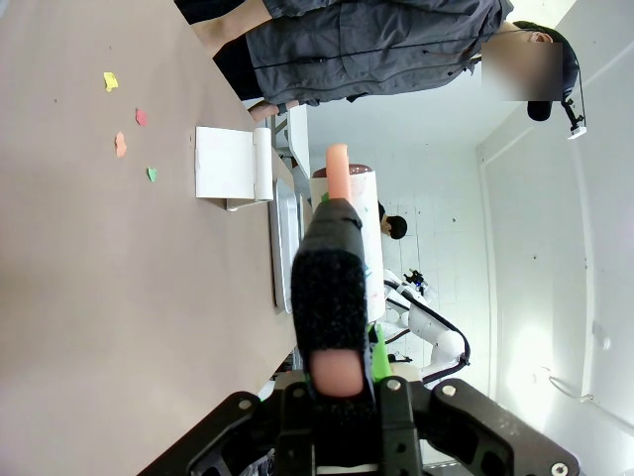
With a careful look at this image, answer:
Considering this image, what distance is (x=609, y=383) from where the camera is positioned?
1.81m

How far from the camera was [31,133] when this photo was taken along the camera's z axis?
171 mm

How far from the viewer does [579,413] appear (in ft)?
6.98

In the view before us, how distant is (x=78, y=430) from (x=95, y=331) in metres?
0.08

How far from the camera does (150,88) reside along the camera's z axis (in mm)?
326

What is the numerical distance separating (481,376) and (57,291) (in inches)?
180.58

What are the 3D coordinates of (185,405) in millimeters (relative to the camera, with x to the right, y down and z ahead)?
(-165, 177, 380)

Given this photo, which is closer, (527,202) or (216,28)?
(216,28)

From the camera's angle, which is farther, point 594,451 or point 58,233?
point 594,451

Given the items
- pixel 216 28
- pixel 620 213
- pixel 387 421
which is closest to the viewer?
pixel 387 421

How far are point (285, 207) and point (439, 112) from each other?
3008mm

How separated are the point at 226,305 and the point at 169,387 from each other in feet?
0.70

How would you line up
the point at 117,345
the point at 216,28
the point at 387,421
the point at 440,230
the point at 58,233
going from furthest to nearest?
the point at 440,230 > the point at 216,28 > the point at 117,345 > the point at 58,233 > the point at 387,421

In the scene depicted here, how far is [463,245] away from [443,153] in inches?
47.48

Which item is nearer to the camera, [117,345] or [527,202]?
[117,345]

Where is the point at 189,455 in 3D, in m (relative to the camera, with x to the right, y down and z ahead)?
(-0.034, 0.051, 0.077)

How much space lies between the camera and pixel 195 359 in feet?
1.39

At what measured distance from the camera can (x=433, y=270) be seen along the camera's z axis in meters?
4.23

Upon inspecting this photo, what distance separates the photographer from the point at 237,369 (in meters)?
0.57

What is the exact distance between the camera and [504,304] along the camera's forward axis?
362.1 centimetres

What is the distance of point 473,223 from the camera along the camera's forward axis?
164.02 inches

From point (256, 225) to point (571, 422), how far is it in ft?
9.70

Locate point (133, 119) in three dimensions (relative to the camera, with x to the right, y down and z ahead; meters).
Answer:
(-0.188, -0.134, 0.301)
